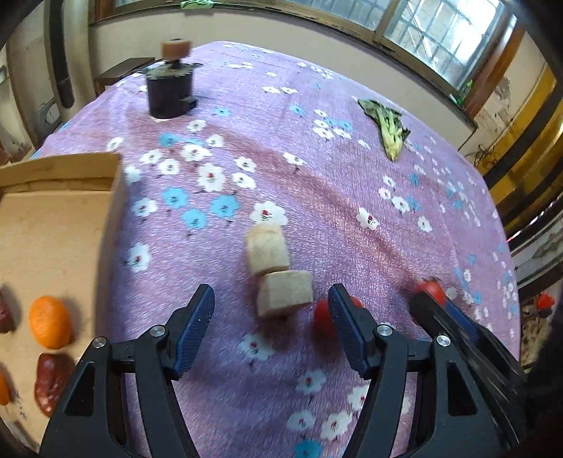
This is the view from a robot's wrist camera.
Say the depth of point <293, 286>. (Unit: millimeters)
119 mm.

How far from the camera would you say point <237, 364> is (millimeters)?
112 mm.

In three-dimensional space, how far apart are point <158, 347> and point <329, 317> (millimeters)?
96 mm.

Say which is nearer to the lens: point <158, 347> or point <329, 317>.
Point <158, 347>.

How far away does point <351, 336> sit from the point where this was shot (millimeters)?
79 mm.

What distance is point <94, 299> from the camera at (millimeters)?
80 mm.

